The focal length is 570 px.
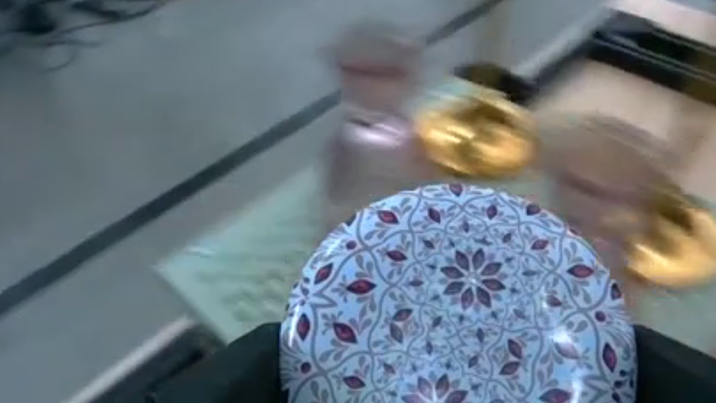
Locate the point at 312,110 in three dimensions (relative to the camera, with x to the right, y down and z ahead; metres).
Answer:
(-0.159, -0.322, 2.106)

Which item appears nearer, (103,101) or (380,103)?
(380,103)

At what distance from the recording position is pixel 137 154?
2014 millimetres

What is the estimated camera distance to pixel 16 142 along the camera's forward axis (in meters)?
2.107

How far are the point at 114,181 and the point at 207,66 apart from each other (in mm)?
671

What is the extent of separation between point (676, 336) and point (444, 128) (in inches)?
6.11

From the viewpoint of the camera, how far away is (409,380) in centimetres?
9.1

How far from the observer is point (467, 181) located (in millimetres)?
297

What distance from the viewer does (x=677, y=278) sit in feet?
0.781

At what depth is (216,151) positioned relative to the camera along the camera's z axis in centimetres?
198.9

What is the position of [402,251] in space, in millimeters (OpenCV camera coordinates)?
(8, 9, 102)

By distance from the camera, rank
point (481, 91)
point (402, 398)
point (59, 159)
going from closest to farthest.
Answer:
1. point (402, 398)
2. point (481, 91)
3. point (59, 159)

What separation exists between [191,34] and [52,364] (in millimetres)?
1556

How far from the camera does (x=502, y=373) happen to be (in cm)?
9.0

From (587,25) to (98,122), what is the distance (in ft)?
6.318

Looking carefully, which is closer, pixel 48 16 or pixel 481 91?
pixel 481 91

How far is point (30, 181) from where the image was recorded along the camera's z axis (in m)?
1.958

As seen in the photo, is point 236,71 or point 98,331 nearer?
point 98,331

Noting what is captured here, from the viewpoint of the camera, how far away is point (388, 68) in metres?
0.223

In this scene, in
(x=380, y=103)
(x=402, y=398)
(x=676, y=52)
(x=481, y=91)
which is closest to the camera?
(x=402, y=398)

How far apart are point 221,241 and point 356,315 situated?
7.63 inches

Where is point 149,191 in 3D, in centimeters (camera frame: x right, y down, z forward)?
(-65.5, -2.6, 187.2)

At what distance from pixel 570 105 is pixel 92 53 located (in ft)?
7.762
